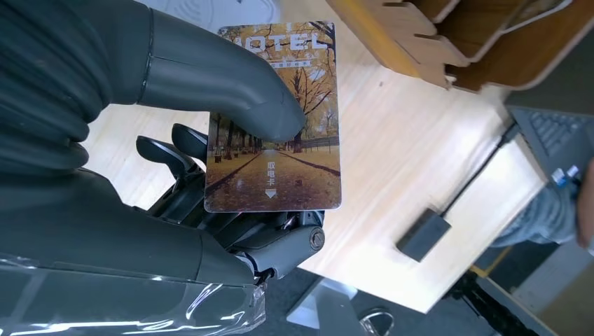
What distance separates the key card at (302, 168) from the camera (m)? 0.121 meters
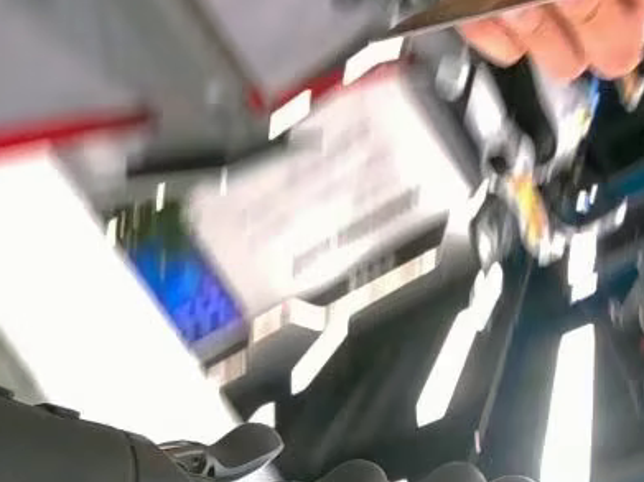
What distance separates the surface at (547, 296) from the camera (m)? 3.741 meters
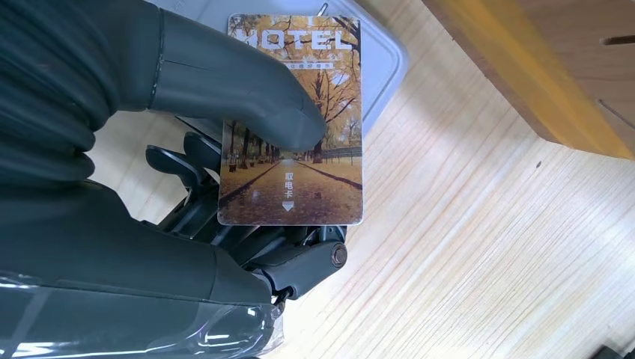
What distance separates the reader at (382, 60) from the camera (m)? 0.157 meters
